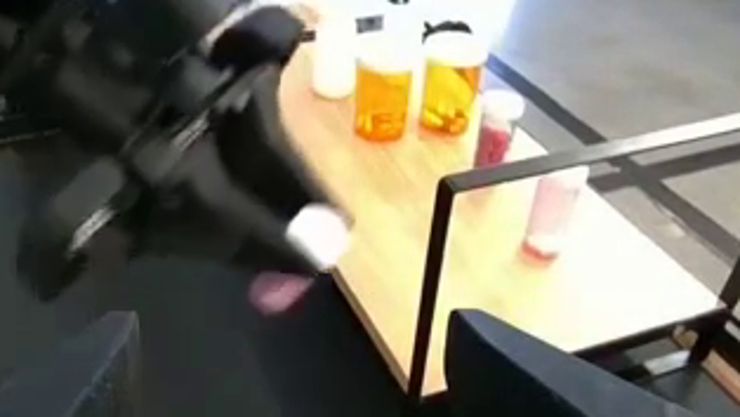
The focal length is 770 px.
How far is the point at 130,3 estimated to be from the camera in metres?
0.279

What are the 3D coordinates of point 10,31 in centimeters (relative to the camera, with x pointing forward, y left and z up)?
(29.5, 14.6, 7.3)

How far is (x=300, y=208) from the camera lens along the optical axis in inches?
13.41

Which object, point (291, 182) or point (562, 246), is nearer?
point (291, 182)

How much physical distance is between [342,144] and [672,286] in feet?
0.780

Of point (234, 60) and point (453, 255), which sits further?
point (453, 255)

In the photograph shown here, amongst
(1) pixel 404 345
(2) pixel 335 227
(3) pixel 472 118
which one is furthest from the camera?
(3) pixel 472 118

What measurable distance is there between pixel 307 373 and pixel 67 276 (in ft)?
0.721

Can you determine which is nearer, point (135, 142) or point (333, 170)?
point (135, 142)

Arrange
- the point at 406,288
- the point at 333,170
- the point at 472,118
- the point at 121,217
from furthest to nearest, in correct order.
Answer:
the point at 472,118 > the point at 333,170 > the point at 406,288 > the point at 121,217

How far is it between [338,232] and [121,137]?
100 mm

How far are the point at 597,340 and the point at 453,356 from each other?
1.176ft

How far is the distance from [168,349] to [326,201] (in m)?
0.185

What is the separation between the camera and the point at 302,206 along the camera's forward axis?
0.341m

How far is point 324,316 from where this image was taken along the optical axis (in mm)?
499

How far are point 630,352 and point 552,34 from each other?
8.378 feet

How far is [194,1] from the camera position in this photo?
272mm

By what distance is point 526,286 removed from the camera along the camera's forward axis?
0.475 m

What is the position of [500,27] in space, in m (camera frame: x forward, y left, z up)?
(2.937, -0.461, 0.662)

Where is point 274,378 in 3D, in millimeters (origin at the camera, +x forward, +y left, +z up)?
(453, 57, -101)

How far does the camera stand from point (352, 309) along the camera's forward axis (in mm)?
505

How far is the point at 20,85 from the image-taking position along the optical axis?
11.88 inches

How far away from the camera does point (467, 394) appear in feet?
0.333
